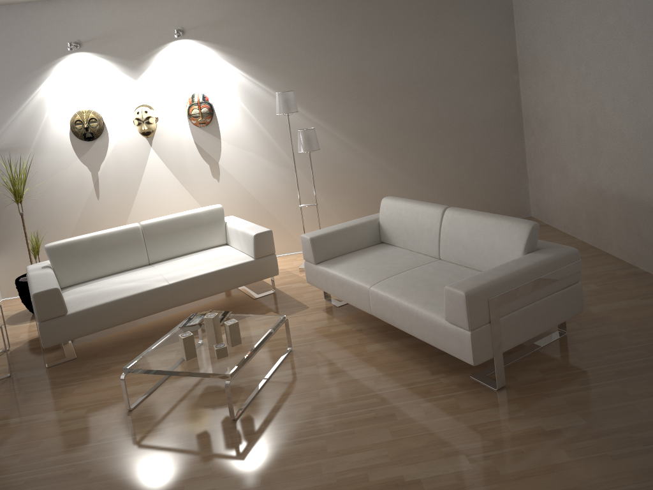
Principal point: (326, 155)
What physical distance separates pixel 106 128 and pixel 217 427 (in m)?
3.43

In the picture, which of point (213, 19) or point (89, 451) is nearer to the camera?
point (89, 451)

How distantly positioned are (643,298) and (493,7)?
318 centimetres

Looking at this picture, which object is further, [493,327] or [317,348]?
[317,348]

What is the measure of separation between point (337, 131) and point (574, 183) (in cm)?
228

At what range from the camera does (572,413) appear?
264 centimetres

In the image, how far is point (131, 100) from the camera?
5.44 meters

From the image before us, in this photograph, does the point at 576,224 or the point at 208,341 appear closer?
the point at 208,341

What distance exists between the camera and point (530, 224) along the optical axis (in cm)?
324

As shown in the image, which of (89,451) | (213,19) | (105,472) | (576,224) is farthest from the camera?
(213,19)

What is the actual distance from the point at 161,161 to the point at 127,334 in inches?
71.6

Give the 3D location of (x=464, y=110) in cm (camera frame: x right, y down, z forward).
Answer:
(143, -47, 578)

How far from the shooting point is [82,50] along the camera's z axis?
17.5 ft

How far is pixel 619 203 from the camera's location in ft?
14.3

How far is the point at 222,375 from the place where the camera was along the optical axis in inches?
116

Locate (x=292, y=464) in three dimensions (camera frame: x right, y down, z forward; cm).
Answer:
(-16, 141, 255)

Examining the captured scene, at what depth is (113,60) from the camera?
5.38m

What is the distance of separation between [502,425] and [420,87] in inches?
144

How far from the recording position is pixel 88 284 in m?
4.33

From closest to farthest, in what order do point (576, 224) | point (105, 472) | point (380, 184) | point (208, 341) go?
point (105, 472) < point (208, 341) < point (576, 224) < point (380, 184)

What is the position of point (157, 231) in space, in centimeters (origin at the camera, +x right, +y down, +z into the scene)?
(-143, 64, 472)

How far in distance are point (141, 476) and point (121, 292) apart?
65.2 inches

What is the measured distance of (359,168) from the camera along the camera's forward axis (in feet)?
18.8
